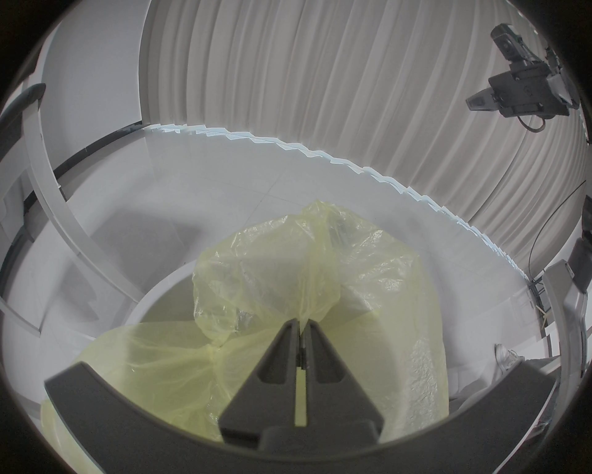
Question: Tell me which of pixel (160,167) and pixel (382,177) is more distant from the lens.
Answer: Pixel (382,177)

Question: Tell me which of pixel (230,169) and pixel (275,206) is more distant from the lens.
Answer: Pixel (230,169)

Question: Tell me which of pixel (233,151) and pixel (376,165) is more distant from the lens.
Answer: Pixel (376,165)

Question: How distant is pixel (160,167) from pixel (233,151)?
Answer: Approx. 42.4 centimeters

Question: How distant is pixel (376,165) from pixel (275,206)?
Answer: Approx. 87.6 centimeters

